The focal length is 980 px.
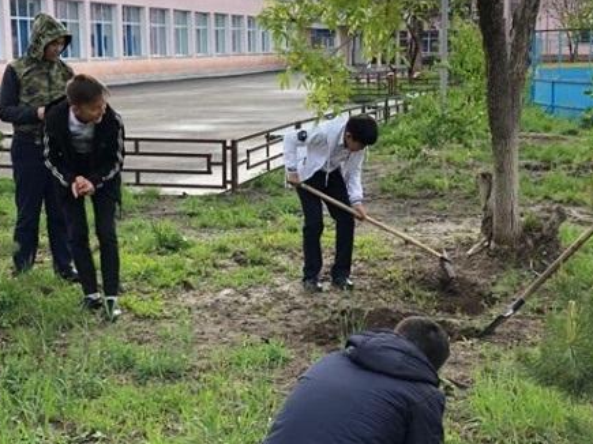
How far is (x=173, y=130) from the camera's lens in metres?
19.4

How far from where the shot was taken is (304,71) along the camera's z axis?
7419 millimetres

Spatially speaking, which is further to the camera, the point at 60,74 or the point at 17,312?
the point at 60,74

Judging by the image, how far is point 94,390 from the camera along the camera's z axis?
4.69m

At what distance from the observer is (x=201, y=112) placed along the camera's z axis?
24.5 metres

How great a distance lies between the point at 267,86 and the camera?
40.2 metres

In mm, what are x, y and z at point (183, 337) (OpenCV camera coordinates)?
(-641, 655, 5577)

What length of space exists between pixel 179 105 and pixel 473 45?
15732 millimetres

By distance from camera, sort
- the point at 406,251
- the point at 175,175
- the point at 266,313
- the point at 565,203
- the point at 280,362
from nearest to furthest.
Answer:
the point at 280,362 → the point at 266,313 → the point at 406,251 → the point at 565,203 → the point at 175,175

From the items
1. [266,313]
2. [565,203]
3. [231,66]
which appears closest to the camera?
[266,313]

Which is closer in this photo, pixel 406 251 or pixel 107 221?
pixel 107 221

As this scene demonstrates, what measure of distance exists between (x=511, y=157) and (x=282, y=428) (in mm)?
4943

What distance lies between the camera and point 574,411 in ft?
13.4

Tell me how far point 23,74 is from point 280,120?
49.2 feet

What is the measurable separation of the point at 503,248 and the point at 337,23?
2.11 metres

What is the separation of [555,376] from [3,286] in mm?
4204

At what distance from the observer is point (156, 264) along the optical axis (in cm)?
732

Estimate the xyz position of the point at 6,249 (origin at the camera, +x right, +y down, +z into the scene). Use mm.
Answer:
(-2172, 211, 7413)

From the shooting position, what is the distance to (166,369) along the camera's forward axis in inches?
197

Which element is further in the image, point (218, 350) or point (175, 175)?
point (175, 175)

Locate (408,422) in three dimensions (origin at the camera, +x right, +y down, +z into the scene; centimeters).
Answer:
(31, 56, 272)

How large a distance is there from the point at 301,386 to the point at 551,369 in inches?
30.3

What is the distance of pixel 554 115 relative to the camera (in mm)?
19501
